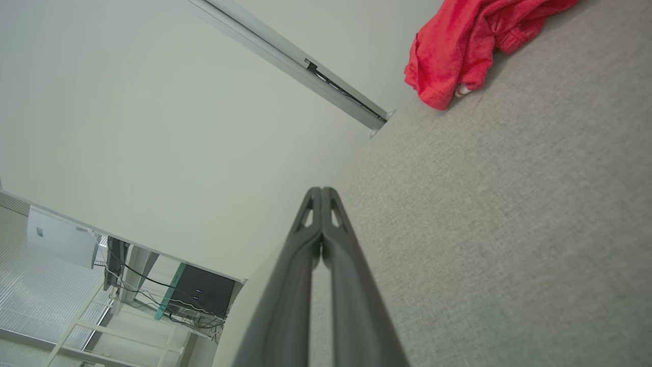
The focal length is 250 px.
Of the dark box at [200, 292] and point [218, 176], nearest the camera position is point [218, 176].
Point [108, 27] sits 22.7 in from the camera.
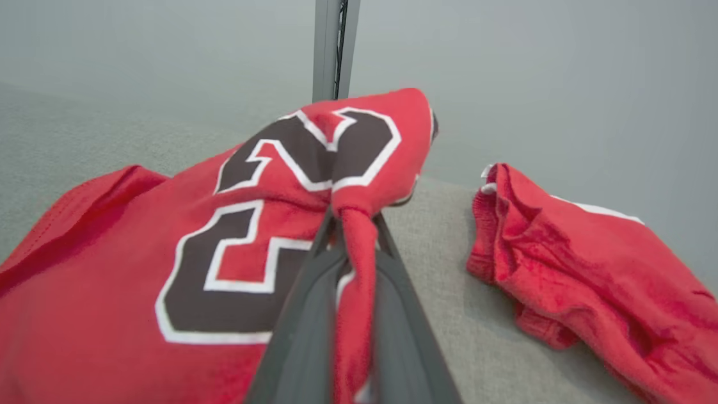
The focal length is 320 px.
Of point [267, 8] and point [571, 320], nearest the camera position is point [571, 320].
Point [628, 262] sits 6.6 in from the camera.
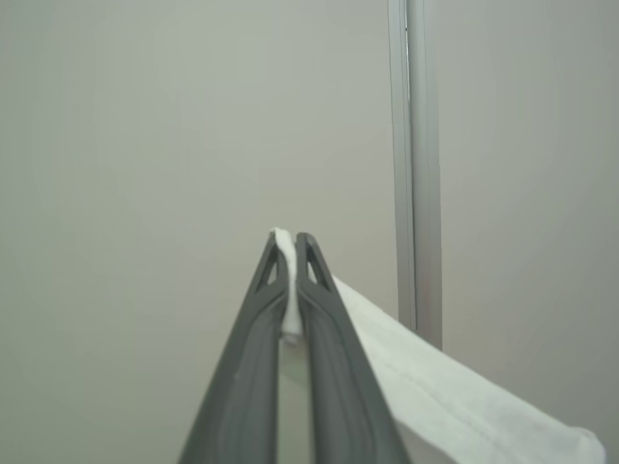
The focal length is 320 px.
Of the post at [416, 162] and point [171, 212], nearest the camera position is point [171, 212].
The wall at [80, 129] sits 14.6 in from the camera.
